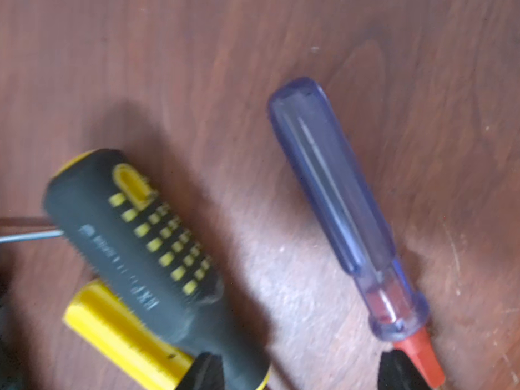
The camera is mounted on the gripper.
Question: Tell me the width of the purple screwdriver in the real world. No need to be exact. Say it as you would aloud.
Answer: two centimetres

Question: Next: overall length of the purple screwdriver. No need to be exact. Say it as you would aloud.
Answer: eleven centimetres

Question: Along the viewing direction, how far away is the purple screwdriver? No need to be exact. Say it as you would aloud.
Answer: eleven centimetres

